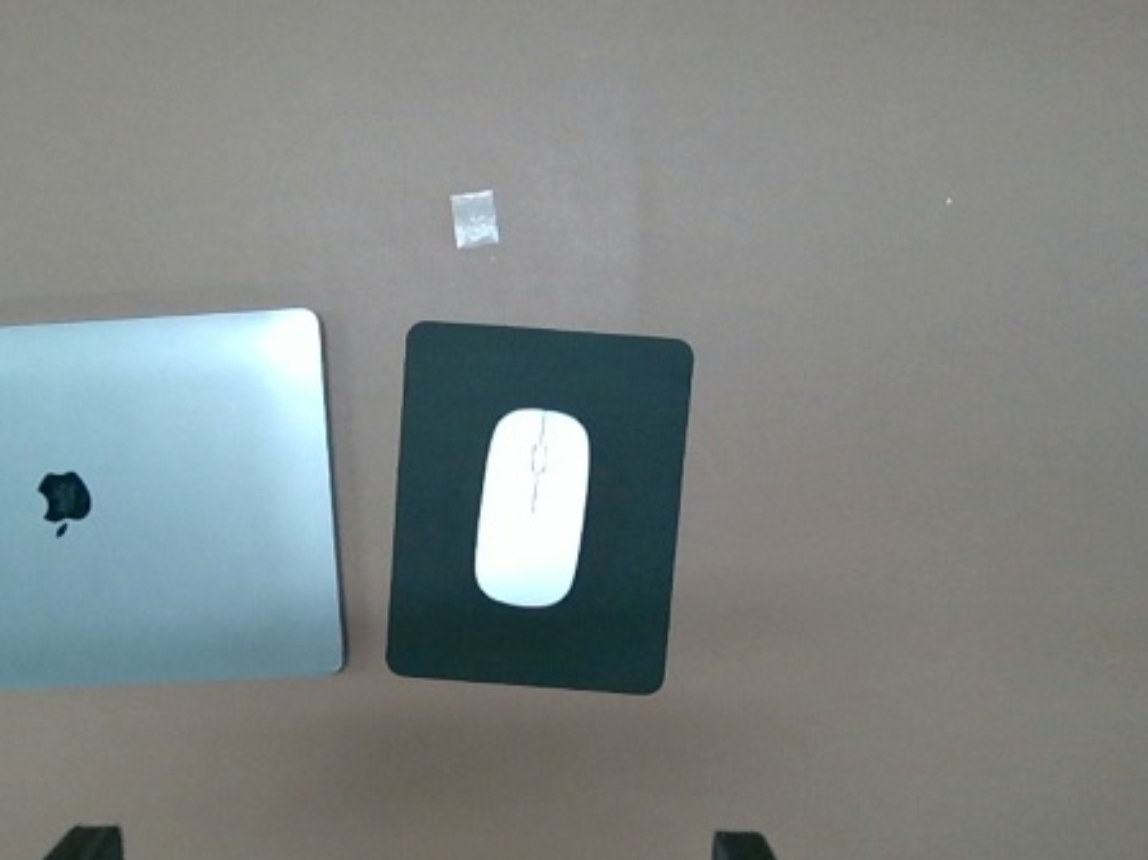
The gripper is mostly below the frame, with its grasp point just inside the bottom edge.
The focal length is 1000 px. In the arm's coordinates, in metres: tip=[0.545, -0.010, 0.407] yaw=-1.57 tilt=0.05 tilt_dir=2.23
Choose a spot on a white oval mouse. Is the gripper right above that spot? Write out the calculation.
White oval mouse: pixel (535, 486)
Spot straight below the gripper: (494, 502)
Error right in the picture ≈ 0.024 m
Error up in the picture ≈ 0.009 m
Picture right, in the arm's axes = (cos(yaw), sin(yaw)) = (cos(-1.57), sin(-1.57)) = (0.001, -1.000)
Picture up, in the arm's axes = (-sin(yaw), cos(yaw)) = (1.000, 0.001)
Move = error right × picture right + error up × picture up = 0.024 × (0.001, -1.000) + 0.009 × (1.000, 0.001) = (0.009, -0.024) m
New position = tip + move = (0.545, -0.010) + (0.009, -0.024) = (0.554, -0.034) m
Length of the move = √(0.009² + (-0.024)²) = 0.026 m
Lined up (within 0.02 m)? 0.026 ≥ 0.02, so no
